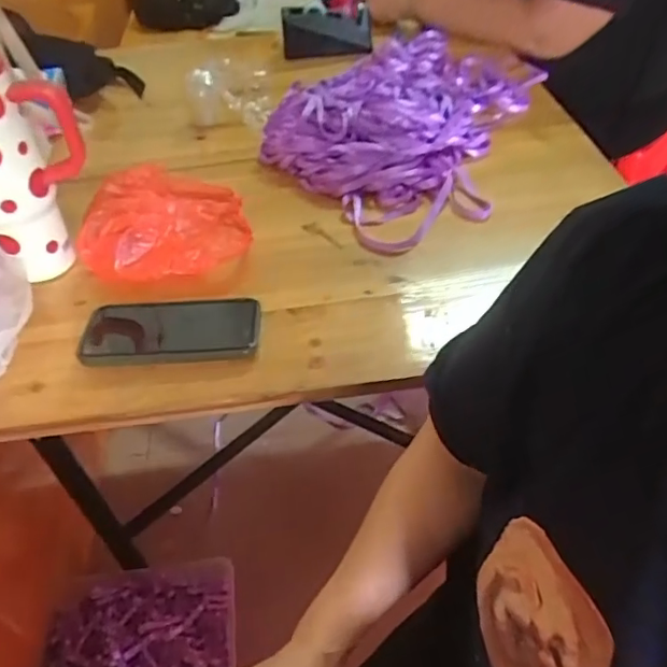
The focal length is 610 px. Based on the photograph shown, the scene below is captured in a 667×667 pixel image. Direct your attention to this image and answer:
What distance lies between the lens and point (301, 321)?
591 millimetres

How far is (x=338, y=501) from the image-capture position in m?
1.396

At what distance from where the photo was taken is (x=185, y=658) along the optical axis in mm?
939

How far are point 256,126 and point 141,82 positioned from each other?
25.9cm

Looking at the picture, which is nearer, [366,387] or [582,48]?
[366,387]

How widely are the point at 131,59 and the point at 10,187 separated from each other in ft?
1.794

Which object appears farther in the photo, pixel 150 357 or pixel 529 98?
pixel 529 98

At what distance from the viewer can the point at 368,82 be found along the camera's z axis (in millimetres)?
850

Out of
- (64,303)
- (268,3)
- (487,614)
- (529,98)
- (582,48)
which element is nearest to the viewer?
(487,614)

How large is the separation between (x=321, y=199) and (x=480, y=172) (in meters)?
0.205

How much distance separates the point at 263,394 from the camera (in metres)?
0.531

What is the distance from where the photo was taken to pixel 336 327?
1.911 ft

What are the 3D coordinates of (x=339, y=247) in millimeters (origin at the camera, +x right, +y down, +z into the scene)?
(6, -93, 663)

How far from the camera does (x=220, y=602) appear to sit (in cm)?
104.7

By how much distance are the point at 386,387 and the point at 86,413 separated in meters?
0.264

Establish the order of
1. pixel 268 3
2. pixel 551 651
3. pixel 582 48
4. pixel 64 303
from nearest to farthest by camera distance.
pixel 551 651
pixel 64 303
pixel 582 48
pixel 268 3

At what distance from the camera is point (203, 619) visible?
39.40 inches

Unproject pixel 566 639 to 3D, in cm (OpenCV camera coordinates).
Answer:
(11.3, 14.9, 29.6)

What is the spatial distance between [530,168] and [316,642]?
1.983 feet

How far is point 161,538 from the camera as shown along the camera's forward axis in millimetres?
1247

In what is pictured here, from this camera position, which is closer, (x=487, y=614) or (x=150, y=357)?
(x=487, y=614)

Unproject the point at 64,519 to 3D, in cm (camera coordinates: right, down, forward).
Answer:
(-44.9, 31.0, 101.3)

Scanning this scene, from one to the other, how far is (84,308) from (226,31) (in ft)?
4.256
